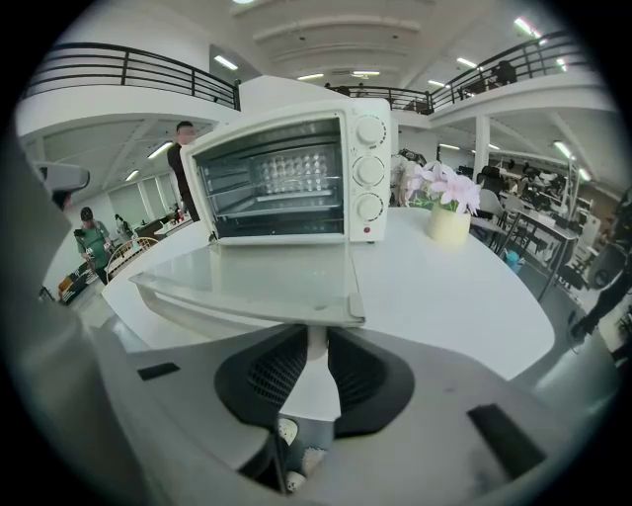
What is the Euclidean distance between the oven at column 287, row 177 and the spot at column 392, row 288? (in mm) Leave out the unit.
451
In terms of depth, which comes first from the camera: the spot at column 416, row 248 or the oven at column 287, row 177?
spot at column 416, row 248
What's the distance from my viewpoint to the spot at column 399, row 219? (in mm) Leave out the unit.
433
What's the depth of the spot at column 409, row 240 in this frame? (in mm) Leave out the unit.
318
